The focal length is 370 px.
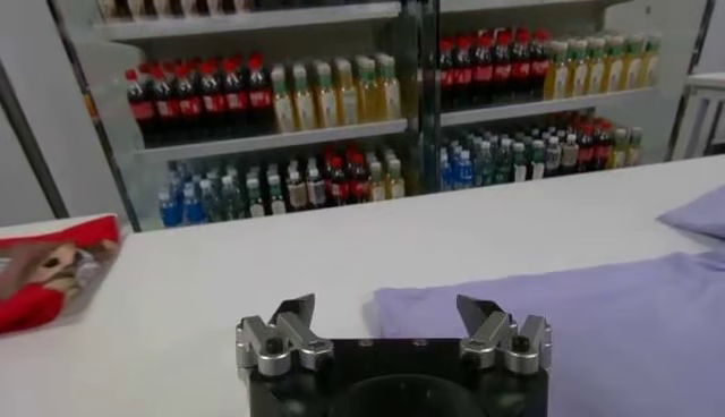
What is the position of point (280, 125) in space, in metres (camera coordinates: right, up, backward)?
(-0.276, 0.279, -1.198)

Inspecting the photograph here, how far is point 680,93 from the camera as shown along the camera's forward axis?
1.32 meters

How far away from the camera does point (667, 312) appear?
0.994ft

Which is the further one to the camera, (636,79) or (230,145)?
(636,79)

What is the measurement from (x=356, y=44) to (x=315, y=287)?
4.140 feet

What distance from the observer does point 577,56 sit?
1306 mm

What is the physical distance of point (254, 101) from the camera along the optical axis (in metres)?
1.15

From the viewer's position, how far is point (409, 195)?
1372 millimetres

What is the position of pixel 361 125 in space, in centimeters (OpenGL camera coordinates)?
(-1.3, 28.6, -122.9)

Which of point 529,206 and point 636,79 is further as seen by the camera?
point 636,79

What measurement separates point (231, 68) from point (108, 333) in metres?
0.97

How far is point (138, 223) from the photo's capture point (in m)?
1.14

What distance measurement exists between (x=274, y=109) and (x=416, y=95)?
449 millimetres

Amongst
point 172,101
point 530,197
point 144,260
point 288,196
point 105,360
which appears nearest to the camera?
point 105,360

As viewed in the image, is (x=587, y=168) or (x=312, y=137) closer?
(x=312, y=137)

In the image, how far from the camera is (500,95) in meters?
1.33

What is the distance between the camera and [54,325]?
0.33 metres

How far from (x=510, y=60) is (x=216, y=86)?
3.193 feet

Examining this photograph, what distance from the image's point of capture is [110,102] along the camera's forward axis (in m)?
1.04

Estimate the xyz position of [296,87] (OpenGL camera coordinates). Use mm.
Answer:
(-220, 390, -1169)

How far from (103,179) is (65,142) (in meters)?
0.20

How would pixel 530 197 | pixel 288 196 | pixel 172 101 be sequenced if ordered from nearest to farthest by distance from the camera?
pixel 530 197, pixel 172 101, pixel 288 196

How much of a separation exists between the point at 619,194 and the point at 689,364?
29.1cm
